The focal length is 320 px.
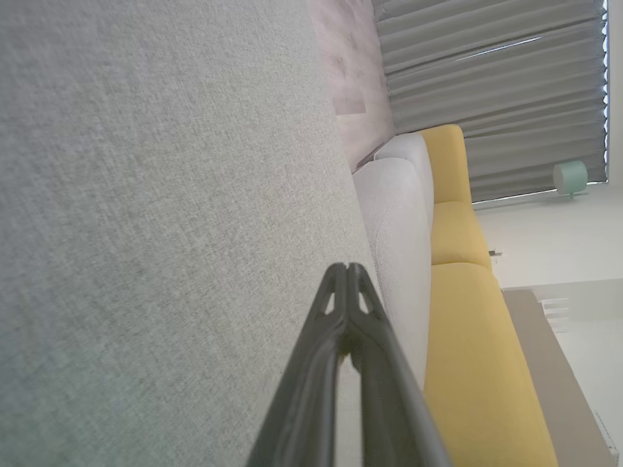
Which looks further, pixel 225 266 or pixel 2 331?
pixel 225 266

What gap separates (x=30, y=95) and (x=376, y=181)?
3.407 ft

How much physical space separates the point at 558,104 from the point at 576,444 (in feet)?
10.441

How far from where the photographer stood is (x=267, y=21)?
25.0cm

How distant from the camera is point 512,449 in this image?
27.22 inches

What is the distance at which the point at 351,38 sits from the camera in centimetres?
214.2

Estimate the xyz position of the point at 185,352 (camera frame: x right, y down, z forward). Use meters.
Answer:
(-0.053, 0.051, 0.138)

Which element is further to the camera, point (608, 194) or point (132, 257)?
point (608, 194)

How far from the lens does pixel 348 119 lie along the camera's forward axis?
181.4 centimetres

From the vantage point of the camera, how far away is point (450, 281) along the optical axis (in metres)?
1.489

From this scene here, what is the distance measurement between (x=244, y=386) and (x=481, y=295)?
1.400 m

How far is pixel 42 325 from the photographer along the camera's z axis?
10.0 cm

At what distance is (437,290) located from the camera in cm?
144.9

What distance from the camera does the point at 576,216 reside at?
7.936 ft

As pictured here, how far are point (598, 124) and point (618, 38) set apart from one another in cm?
73.9

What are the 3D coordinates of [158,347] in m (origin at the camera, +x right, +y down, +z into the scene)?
(-0.060, 0.046, 0.129)

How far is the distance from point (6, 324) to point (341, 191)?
0.924ft

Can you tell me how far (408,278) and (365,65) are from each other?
2.169 m

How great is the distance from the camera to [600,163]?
2881 millimetres

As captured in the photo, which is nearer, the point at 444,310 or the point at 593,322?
the point at 444,310

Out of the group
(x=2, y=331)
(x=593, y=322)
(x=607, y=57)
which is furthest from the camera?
(x=607, y=57)

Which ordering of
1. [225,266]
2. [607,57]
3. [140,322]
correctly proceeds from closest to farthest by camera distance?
[140,322] → [225,266] → [607,57]

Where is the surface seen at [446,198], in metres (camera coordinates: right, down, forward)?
(1.167, -0.298, 2.660)
